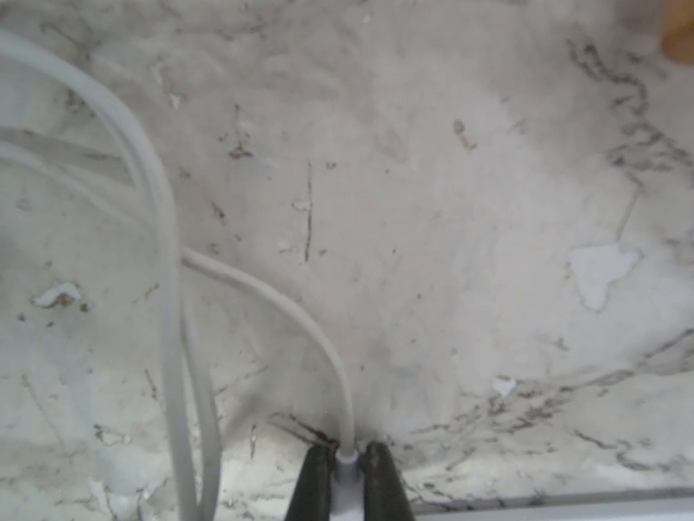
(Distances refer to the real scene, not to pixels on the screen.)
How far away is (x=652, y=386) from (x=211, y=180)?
0.118m

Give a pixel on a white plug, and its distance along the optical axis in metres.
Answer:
(346,507), 0.095 metres

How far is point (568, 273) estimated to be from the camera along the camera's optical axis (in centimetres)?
8.6

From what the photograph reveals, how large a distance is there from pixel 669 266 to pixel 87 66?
13.4 cm

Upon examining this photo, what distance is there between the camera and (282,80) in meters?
0.074

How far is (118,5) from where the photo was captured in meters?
0.070

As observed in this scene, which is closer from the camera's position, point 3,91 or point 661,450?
point 3,91

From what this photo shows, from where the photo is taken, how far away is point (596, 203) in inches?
3.25

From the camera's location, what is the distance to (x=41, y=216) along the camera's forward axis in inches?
3.12

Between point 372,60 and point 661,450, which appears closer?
point 372,60

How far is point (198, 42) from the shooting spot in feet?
0.236

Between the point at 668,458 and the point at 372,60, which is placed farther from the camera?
the point at 668,458

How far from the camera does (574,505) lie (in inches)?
4.04

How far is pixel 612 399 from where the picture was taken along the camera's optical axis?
0.311ft

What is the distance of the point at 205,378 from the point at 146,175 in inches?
1.85

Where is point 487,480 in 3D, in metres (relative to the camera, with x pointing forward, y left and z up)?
(0.100, -0.038, -0.056)

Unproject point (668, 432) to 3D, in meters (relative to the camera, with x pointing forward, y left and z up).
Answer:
(0.098, -0.085, -0.042)

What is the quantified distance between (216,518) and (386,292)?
0.252 ft
